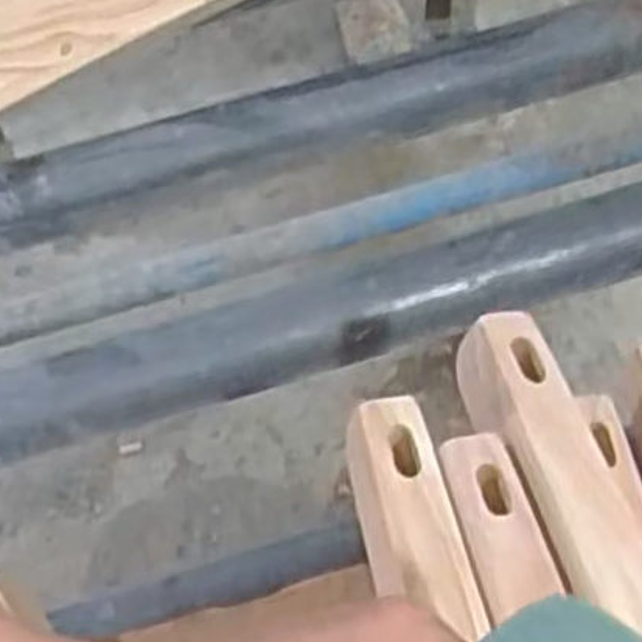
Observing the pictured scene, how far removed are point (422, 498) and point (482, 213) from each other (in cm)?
29.2

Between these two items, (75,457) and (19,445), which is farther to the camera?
(75,457)

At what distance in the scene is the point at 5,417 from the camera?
616mm

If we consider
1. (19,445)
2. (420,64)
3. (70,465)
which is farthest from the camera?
(70,465)

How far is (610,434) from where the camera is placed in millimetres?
487

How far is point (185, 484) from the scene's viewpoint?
1.348 metres

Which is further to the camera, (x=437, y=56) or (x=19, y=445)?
(x=437, y=56)

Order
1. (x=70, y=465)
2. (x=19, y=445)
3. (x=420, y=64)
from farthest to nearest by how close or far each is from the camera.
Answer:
(x=70, y=465) → (x=420, y=64) → (x=19, y=445)

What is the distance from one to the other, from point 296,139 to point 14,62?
0.175 m

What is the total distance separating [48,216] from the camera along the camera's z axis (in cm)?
68.9

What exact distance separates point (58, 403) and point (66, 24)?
0.230 m

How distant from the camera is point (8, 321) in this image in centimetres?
67.8

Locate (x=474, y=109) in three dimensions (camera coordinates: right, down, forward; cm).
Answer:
(9.9, -13.6, 70.2)

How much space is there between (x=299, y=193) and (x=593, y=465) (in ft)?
1.058

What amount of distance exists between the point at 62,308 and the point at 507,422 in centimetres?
32.9

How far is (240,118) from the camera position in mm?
689

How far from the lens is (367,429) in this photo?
1.477 feet

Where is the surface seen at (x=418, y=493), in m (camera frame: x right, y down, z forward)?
(0.040, 0.071, 0.445)

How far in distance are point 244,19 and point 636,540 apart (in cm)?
127.6

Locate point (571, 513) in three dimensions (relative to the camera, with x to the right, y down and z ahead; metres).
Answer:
(0.102, 0.078, 0.436)

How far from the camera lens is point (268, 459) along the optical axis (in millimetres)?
1334

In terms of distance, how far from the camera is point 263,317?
2.089 feet

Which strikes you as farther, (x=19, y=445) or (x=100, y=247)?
(x=100, y=247)
